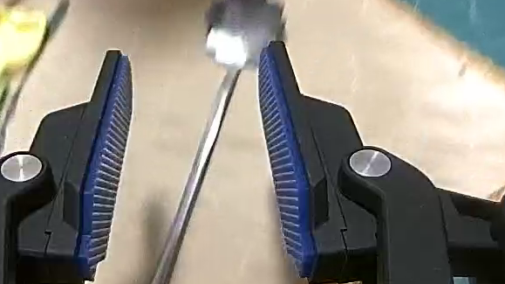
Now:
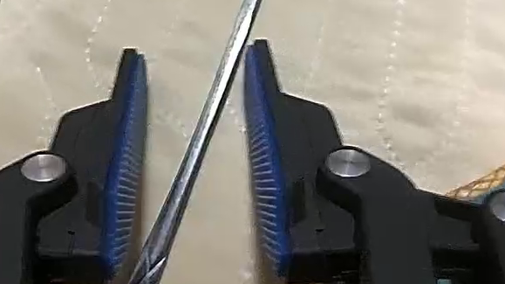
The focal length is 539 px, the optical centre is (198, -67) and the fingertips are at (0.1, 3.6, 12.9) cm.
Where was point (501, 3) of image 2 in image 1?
[446, 77]
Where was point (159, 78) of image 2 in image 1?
[145, 165]
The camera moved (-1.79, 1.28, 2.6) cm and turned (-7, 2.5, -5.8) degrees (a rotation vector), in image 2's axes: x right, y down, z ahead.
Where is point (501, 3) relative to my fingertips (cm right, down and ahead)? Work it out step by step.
Match in image 1: (446, 77)
Lens distortion: too large to triangulate
Depth by eye ≈ 13.2 cm
Right of the camera ≈ 8.5 cm
Down from the camera ≈ 2.0 cm
From the fingertips = (right, down, depth) - fingertips = (8.5, 2.0, 13.2) - (0.1, 3.6, 12.9) = (8.4, -1.6, 0.3) cm
If I closed now, would that point be between the fingertips? no
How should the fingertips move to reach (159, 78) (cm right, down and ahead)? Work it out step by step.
Match in image 1: (145, 165)
Lens distortion: too large to triangulate
Depth by eye ≈ 12.9 cm
Right of the camera = (x - centre x) * depth / focal length = (159 - 198) * 12.9 / 539 = -0.9 cm
Down from the camera = (y - centre y) * depth / focal length = (78 - (-67)) * 12.9 / 539 = 3.5 cm
From the fingertips = (right, down, depth) - fingertips = (-0.9, 3.5, 12.9) - (0.1, 3.6, 12.9) = (-1.0, -0.1, 0.0) cm
If I closed now, would that point be between the fingertips? yes
